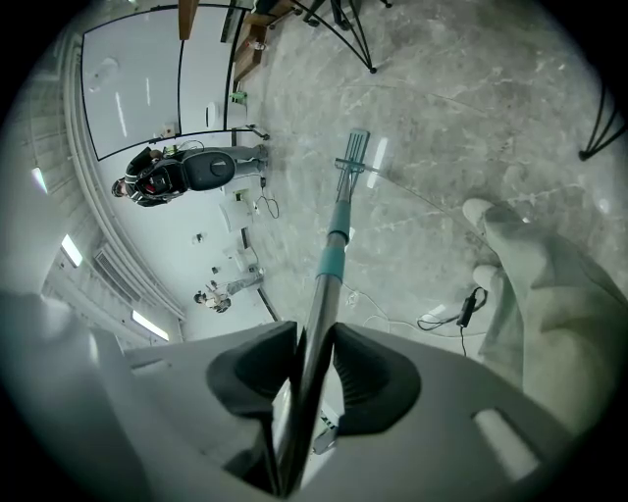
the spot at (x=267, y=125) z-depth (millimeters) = 1168
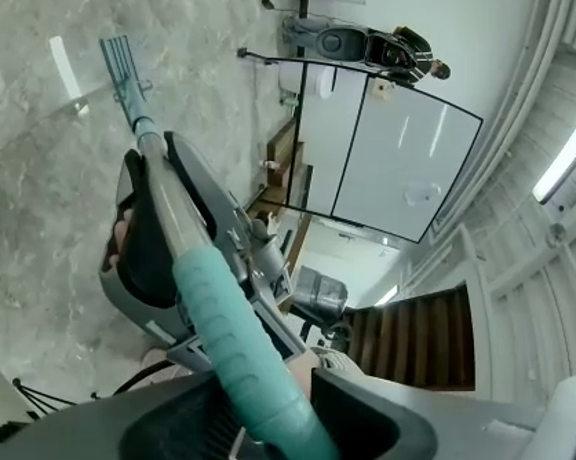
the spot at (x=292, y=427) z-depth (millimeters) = 55
